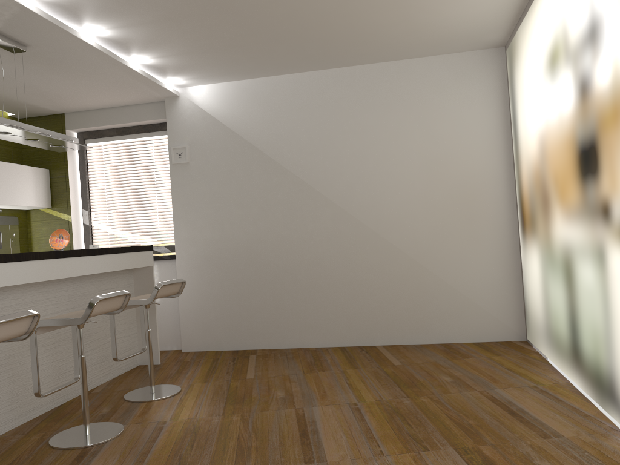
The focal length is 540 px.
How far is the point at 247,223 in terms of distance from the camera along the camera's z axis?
5479 mm

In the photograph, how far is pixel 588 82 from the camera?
2829mm

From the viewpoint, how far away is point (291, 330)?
5404mm

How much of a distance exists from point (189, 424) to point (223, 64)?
10.5 ft

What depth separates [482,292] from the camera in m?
5.07

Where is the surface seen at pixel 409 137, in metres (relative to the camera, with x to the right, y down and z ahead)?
(0.96, -0.91, 5.18)

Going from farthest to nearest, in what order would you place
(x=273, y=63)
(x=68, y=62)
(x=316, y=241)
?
(x=316, y=241)
(x=273, y=63)
(x=68, y=62)

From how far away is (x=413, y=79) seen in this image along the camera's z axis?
517 centimetres

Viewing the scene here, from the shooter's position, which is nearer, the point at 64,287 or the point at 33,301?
the point at 33,301

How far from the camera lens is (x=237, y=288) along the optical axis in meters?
5.50

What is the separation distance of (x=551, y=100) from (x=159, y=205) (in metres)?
4.12

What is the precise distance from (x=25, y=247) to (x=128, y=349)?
2061 millimetres

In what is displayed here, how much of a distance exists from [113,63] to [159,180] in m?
1.70

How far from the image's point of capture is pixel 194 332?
220 inches

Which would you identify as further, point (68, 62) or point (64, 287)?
point (68, 62)

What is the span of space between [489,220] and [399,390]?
2081mm

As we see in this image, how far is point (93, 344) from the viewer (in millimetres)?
4419

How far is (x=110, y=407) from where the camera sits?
12.5 ft

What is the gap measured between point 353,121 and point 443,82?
36.2 inches

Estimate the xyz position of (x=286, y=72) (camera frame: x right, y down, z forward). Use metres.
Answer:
(-0.24, -1.59, 5.33)

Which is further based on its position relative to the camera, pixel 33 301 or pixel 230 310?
pixel 230 310

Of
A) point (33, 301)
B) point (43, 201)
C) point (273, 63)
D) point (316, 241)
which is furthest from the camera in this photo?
point (43, 201)

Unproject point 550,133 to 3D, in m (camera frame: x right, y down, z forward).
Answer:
(1.62, -0.67, 3.61)
